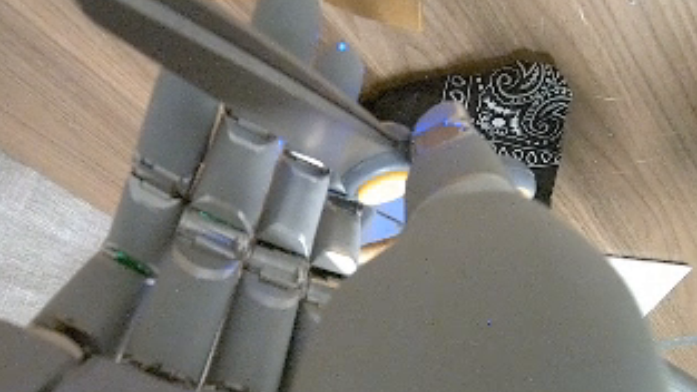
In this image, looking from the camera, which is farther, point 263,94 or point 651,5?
point 651,5

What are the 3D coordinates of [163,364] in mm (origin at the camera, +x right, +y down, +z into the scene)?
(-35, 30, 89)

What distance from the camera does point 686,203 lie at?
41.4cm

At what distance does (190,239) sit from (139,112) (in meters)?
0.34

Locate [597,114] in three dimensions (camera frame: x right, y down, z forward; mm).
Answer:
(167, -48, 362)

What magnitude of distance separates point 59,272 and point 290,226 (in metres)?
0.45

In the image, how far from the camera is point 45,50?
373 mm

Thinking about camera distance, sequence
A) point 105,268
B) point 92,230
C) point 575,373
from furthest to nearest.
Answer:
point 92,230 → point 105,268 → point 575,373

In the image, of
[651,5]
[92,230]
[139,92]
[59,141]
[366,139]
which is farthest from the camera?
[92,230]

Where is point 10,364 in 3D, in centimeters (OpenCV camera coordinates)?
(-4.6, 2.1, 6.1)

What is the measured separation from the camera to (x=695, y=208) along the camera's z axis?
1.366ft

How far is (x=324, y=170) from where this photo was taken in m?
0.12

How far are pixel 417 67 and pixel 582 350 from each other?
310 mm

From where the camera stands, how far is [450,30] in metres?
0.33

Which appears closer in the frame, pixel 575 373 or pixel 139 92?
pixel 575 373

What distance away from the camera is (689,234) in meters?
0.44

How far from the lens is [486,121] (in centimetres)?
34.1

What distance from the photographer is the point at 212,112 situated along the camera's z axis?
4.43 inches

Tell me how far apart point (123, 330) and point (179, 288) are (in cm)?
1.3

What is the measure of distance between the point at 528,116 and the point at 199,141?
0.27 metres

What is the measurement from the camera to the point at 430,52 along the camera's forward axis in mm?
341
